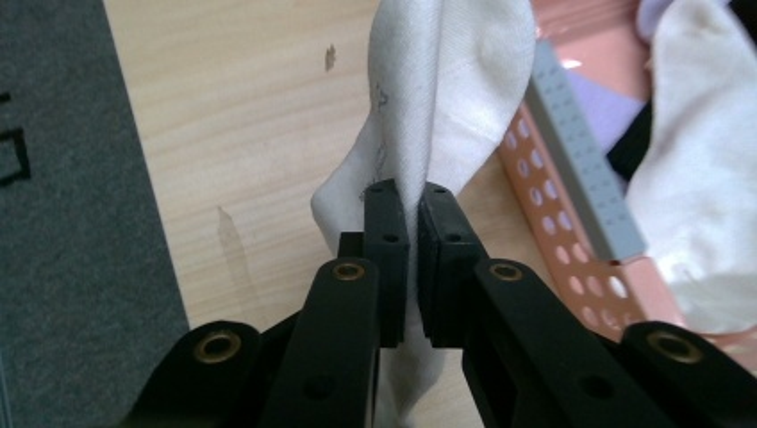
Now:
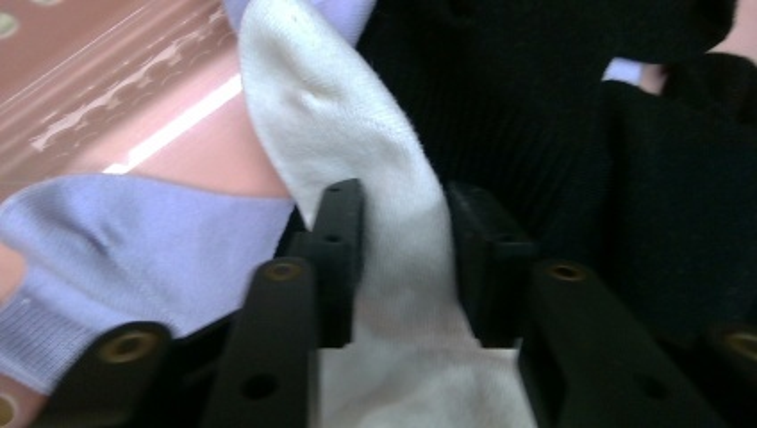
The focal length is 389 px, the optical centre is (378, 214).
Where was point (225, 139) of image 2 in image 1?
[610, 66]
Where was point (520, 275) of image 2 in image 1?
on the gripper
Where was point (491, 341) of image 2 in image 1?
on the gripper
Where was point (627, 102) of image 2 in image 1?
out of view
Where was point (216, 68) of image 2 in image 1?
[612, 33]
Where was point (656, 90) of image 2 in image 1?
out of view
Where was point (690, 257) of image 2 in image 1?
out of view
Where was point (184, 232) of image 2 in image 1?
[583, 102]
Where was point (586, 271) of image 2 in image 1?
on the gripper
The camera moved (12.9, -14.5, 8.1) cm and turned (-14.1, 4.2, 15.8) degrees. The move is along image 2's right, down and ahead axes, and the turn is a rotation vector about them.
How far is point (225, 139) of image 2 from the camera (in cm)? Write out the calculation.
Same point in image 1: (610, 66)
Lens distortion: small
Without the rotation = (610, 66) rotated by (14.1, -4.2, -15.8) degrees = (538, -112)
Parallax in x = 538 - 225 = 313 px
Pixels from centre = 538 - 378 = 160 px
Depth = (focal length · move right - pixels from centre · move ahead) / parallax = (389 · 12.9 - 160 · 8.1) / 313 = (5018.1 - 1296) / 313 = 3722.1 / 313 = 11.9 cm
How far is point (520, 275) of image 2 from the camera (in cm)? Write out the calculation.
Same point in image 1: it moves with the camera, so can't triangulate
Estimated depth ≈ 7.5 cm
